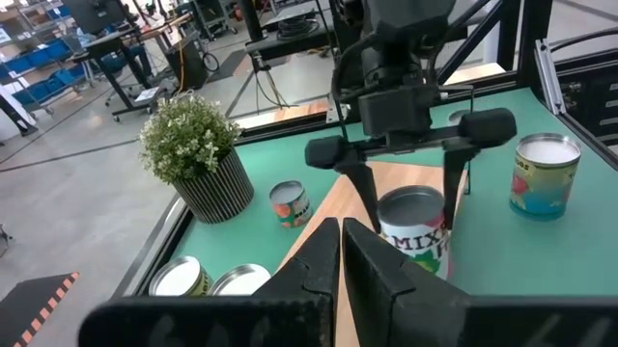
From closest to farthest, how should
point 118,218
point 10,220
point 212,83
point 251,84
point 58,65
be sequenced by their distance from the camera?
point 118,218 < point 10,220 < point 251,84 < point 212,83 < point 58,65

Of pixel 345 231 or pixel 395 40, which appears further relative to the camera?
pixel 395 40

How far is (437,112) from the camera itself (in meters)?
0.69

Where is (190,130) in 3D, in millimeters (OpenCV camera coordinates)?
(-197, -75, 508)

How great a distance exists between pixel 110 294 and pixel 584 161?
7.372 ft

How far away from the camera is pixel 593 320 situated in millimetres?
35

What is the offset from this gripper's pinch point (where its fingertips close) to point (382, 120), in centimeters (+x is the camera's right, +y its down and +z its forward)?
(4.5, -6.3, 13.4)

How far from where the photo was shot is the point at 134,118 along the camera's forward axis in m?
4.32

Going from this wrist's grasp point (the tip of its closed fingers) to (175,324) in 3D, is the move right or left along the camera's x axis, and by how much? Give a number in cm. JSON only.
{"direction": "left", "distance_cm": 2.6}

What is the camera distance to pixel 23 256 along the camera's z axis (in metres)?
2.43

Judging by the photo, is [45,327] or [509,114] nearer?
[509,114]

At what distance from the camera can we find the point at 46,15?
451.9 cm

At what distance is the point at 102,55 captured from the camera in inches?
153.16

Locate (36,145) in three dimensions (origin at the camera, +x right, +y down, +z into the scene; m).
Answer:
(-4.154, -0.478, 4.663)

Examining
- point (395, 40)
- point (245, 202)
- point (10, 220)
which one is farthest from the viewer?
point (10, 220)

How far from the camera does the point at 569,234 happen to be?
15.41 inches

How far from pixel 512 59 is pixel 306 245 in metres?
0.86

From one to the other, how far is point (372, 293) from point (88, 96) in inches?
266.73

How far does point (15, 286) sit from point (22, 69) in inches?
164.41

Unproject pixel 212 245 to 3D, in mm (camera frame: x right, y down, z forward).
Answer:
(-179, 125, 566)

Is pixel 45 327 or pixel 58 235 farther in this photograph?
pixel 58 235

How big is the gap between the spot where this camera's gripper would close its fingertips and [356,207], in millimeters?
369

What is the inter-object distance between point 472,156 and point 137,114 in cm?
500.8

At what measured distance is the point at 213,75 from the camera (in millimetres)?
4718

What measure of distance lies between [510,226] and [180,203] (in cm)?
60.7

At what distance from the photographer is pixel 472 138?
264mm

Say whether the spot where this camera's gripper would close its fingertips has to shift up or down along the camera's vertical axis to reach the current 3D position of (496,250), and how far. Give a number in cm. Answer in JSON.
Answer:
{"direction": "down", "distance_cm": 7.6}
